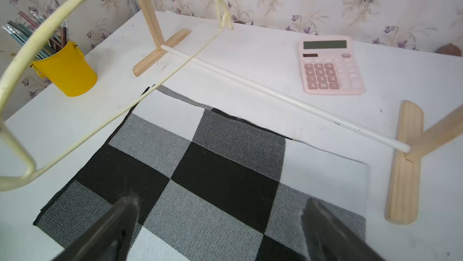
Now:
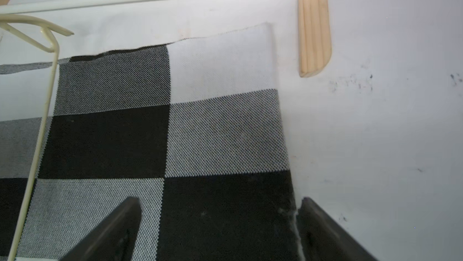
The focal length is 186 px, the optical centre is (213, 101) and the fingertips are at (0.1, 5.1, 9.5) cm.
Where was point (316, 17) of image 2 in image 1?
[408, 182]
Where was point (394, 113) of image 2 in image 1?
out of view
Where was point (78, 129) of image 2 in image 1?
[207, 161]
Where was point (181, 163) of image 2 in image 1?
[279, 231]
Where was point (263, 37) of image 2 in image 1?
[362, 173]
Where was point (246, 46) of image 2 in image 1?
[347, 172]
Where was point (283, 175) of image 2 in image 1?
out of view
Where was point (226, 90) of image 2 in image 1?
[325, 197]
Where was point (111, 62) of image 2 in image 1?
[242, 127]
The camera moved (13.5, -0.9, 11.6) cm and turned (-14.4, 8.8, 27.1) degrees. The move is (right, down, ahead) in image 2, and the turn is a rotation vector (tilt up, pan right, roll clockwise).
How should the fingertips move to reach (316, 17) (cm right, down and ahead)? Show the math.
Match in image 1: (408, 182)
Lens distortion: small
Without the rotation = (408, 182) rotated by (14.4, -8.8, -27.1) degrees = (357, 50)
Parallax in x = 357 - 316 = 41 px
Pixels from centre = 357 - 213 = 144 px
Depth = (focal length × move right - pixels from centre × move ahead) / parallax = (186 × 13.5 - 144 × 11.6) / 41 = (2511 - 1670.4) / 41 = 840.6 / 41 = 20.5 cm
Right of the camera ≈ 11.2 cm
Down from the camera ≈ -8.6 cm
Offset = (right, down, depth) - fingertips = (11.2, -8.6, 20.5) - (0.1, 5.1, 9.5) = (11.1, -13.7, 11.0) cm
Between the fingers? no
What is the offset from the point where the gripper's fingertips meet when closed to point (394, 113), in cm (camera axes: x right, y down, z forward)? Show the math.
Match in image 1: out of view, so can't triangulate
Depth by eye ≈ 17.1 cm
Right of the camera = (x - centre x) × depth / focal length = (394 - 213) × 17.1 / 186 = 16.6 cm
Down from the camera = (y - centre y) × depth / focal length = (113 - 101) × 17.1 / 186 = 1.1 cm
Offset = (right, down, depth) - fingertips = (16.6, 1.1, 17.1) - (0.1, 5.1, 9.5) = (16.5, -4.0, 7.6) cm
Between the fingers? no
